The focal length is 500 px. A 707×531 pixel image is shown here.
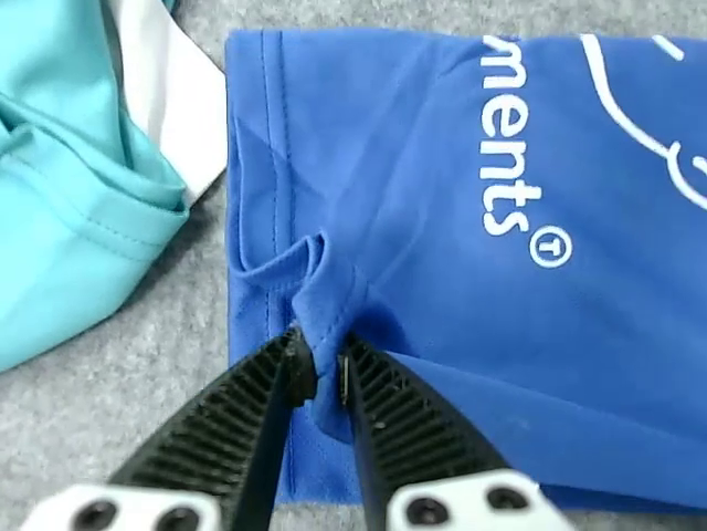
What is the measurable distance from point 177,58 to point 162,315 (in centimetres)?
8.7

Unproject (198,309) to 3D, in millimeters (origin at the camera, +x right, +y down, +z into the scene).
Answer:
(-47, 16, 165)

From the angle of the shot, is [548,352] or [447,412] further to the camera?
[548,352]

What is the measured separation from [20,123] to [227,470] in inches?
4.69

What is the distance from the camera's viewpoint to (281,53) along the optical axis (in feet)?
0.524

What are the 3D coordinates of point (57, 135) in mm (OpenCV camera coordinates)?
(-81, -35, 144)

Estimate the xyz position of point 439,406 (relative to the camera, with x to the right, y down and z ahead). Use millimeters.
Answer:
(19, 28, 98)

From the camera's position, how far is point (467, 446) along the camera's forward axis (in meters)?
0.088

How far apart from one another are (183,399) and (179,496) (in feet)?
0.295

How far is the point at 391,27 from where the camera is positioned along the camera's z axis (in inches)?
6.85

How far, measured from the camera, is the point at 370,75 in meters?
0.158

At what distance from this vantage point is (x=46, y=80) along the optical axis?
146 mm

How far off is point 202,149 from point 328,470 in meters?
0.108

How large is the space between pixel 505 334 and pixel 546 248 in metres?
0.028

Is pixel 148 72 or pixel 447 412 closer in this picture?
pixel 447 412

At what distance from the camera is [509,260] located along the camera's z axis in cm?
14.8

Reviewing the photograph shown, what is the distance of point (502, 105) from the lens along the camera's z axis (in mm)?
154

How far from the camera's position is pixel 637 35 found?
16.9 cm

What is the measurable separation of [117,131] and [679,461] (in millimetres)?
189

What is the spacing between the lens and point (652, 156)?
5.94 inches
